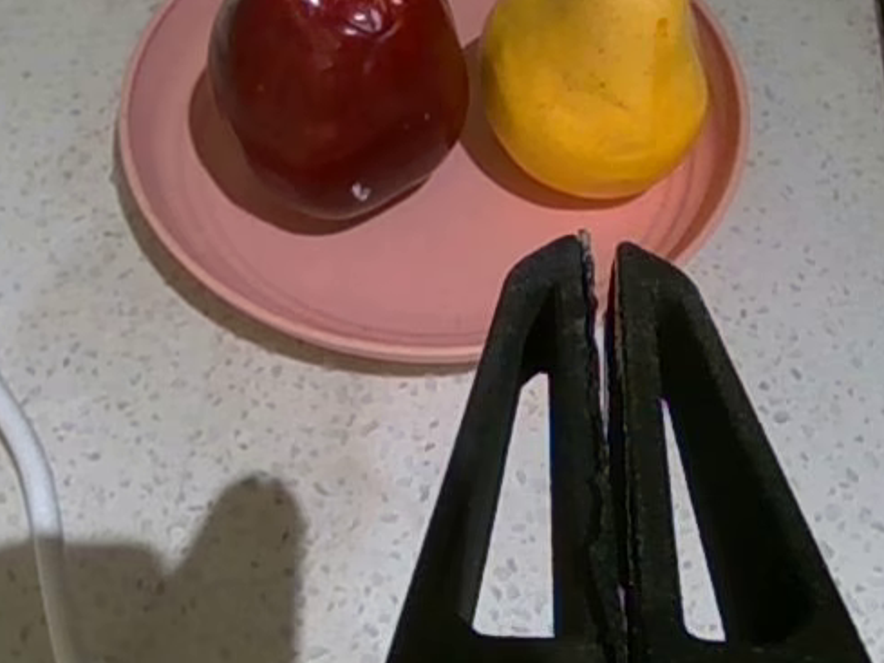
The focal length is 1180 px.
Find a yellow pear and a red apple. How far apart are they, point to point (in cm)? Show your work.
Yellow pear: at (592, 62), depth ≈ 33.5 cm
Red apple: at (335, 44), depth ≈ 31.3 cm
Offset in the image plane ≈ 7.0 cm
Depth offset = 33.5 − 31.3 = 2.2 cm
Distance = √(offset in the image plane² + depth offset²) = √(7.0² + 2.2²) = 7.3 cm
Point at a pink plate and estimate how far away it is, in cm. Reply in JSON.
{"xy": [375, 288], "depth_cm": 36.2}
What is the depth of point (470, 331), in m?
0.353
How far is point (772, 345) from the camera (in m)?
0.364
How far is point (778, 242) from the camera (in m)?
0.386
